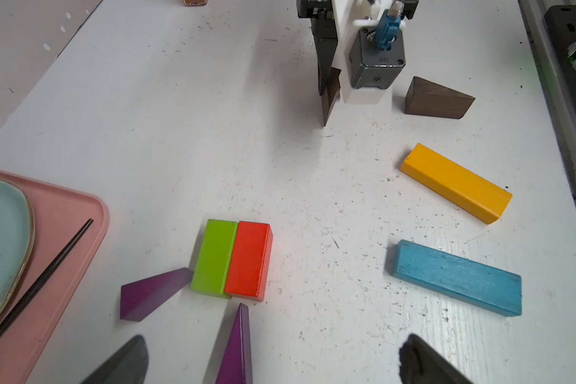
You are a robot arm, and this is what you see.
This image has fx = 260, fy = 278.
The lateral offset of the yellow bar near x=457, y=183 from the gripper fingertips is 0.173 meters right.
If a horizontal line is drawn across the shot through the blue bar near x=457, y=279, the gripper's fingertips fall below it.
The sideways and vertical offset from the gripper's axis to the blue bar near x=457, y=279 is 0.148 meters right and 0.060 meters down.
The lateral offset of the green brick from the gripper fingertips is 0.051 meters left.
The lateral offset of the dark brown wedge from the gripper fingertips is 0.063 meters right.
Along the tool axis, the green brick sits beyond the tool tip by 0.118 meters.
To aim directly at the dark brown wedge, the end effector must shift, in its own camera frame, up.
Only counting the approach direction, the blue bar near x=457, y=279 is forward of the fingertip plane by 0.095 meters.
